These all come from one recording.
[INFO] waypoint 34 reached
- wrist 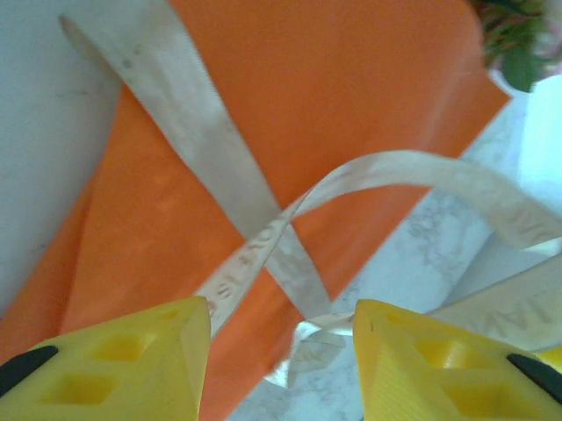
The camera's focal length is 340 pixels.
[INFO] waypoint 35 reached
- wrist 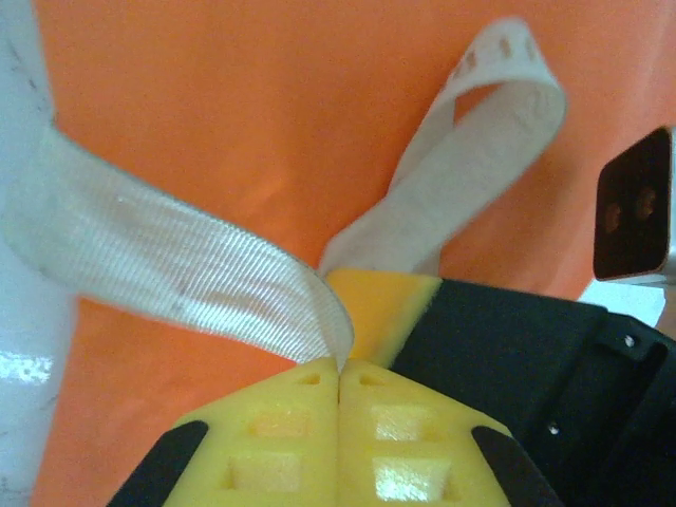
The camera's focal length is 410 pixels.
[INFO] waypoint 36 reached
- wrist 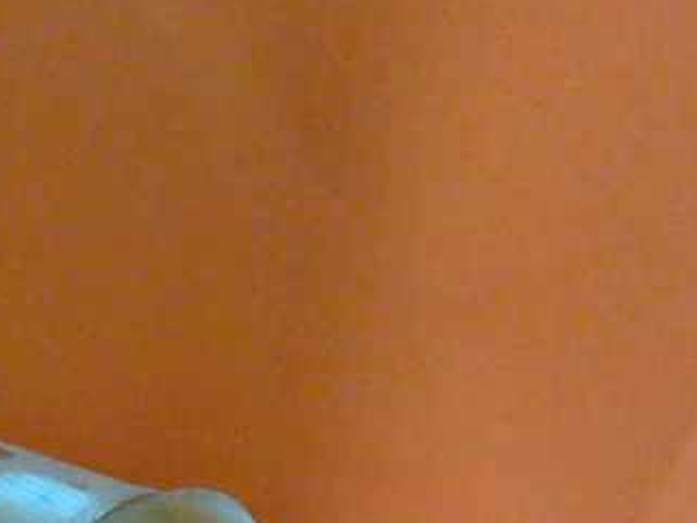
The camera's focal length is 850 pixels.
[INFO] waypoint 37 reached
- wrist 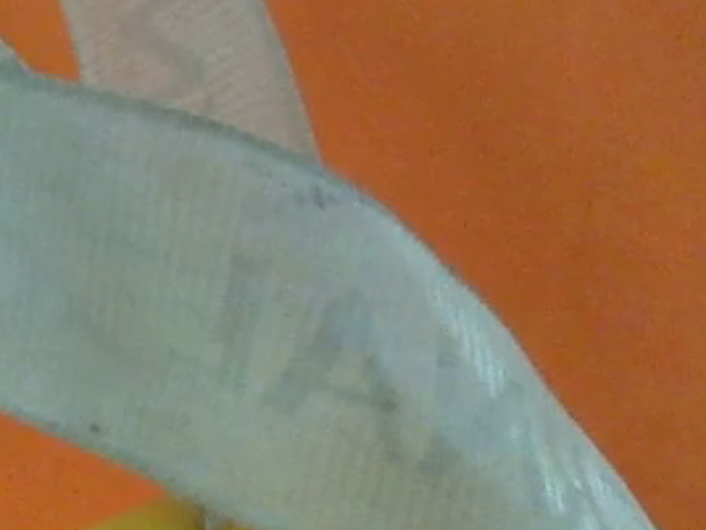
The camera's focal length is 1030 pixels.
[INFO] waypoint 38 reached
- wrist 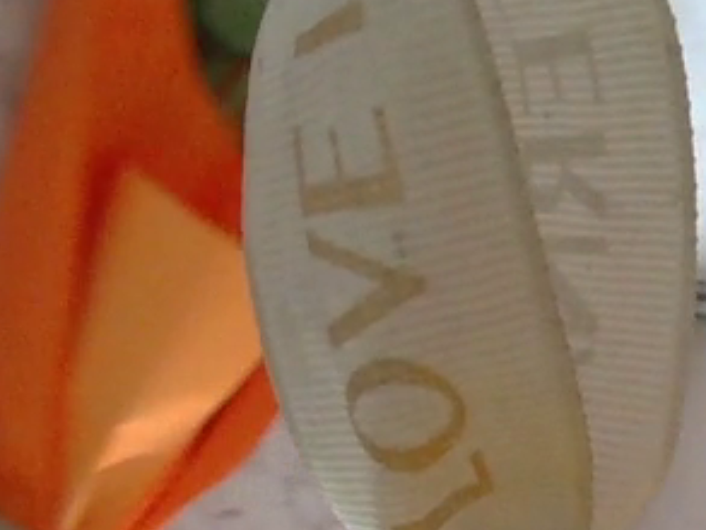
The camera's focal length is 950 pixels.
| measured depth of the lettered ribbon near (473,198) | 7.8 centimetres. |
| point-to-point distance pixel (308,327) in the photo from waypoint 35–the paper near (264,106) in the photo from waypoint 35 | 6.3 centimetres. |
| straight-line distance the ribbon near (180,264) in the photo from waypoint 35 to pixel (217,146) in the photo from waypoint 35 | 3.3 centimetres. |
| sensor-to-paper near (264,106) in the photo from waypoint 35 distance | 11.2 centimetres. |
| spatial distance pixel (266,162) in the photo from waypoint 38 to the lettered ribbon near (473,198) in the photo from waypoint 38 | 2.5 centimetres. |
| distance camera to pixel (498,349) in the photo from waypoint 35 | 9.1 centimetres. |
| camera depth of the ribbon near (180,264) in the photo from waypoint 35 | 10.9 centimetres. |
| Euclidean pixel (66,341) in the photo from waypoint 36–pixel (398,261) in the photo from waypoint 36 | 4.2 centimetres. |
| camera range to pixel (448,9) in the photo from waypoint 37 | 13.2 centimetres. |
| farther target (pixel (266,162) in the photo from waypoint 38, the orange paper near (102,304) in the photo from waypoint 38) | The orange paper near (102,304) in the photo from waypoint 38. |
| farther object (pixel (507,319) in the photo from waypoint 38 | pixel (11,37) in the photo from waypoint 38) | Pixel (11,37) in the photo from waypoint 38. |
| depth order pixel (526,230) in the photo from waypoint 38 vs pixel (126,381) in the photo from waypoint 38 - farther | Pixel (126,381) in the photo from waypoint 38. |
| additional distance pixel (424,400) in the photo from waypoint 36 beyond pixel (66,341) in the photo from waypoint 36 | 3.5 centimetres. |
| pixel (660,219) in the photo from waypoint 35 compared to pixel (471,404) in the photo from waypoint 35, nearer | Pixel (471,404) in the photo from waypoint 35. |
